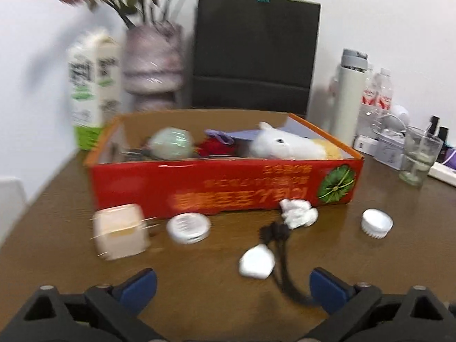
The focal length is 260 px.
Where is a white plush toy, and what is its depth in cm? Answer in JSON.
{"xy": [272, 143], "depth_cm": 27.4}
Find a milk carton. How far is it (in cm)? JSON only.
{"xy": [93, 60], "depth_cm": 33.0}
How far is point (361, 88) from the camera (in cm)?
47.3
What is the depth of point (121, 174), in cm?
22.7
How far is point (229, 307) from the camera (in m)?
0.189
